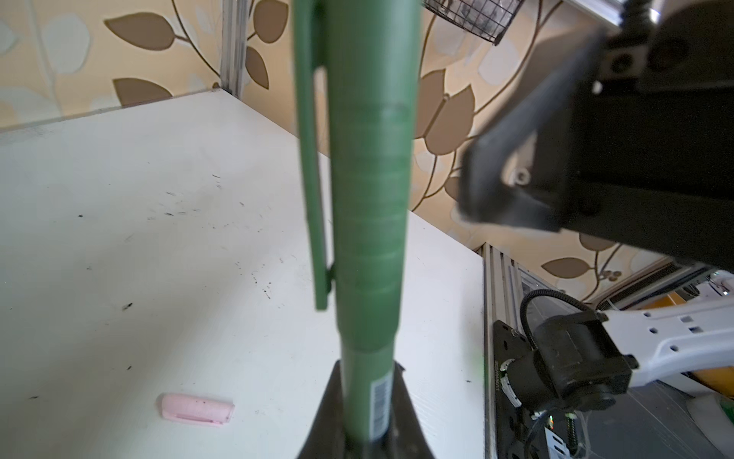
**Question:** please estimate depth for point (286, 397)
(a) 262 millimetres
(b) 379 millimetres
**Answer:** a

**Question:** please estimate depth for point (262, 142)
(a) 522 millimetres
(b) 854 millimetres
**Answer:** a

**Question:** please estimate depth for point (414, 350)
(a) 527 millimetres
(b) 356 millimetres
(c) 780 millimetres
(d) 1154 millimetres
**Answer:** b

**Question:** please estimate depth for point (317, 177)
(a) 40 millimetres
(b) 19 millimetres
**Answer:** a

**Question:** please estimate depth for point (616, 314)
(a) 160 millimetres
(b) 528 millimetres
(c) 291 millimetres
**Answer:** c

**Question:** please estimate depth for point (147, 428)
(a) 210 millimetres
(b) 52 millimetres
(c) 105 millimetres
(d) 421 millimetres
**Answer:** a

**Question:** Work out how far point (616, 314) is from point (246, 345).
(a) 415 millimetres
(b) 237 millimetres
**Answer:** a

**Question:** Please tell me the depth of point (246, 345) as seen from the camera.
(a) 393 millimetres
(b) 277 millimetres
**Answer:** b

